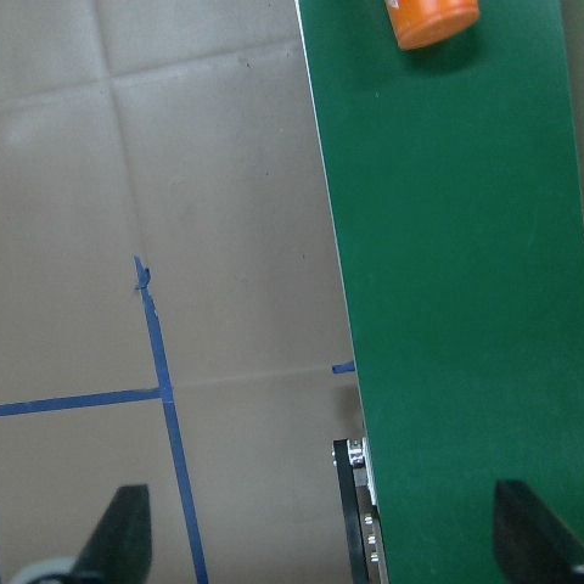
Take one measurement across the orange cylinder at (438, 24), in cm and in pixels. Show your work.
True size ≈ 4.4 cm
Edge pixels: (392, 24), (471, 24)
Size in pixels = 471 - 392 = 79 px
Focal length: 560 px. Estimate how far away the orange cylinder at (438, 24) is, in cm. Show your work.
Depth = focal length × true size / size in pixels = 560 × 4.4 / 79 = 31.2 cm
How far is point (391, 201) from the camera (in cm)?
34.8
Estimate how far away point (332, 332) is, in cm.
43.8
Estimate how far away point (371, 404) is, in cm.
36.7
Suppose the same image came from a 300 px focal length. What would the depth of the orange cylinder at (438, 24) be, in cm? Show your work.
Depth = focal length × true size / size in pixels = 300 × 4.4 / 79 = 16.7 cm
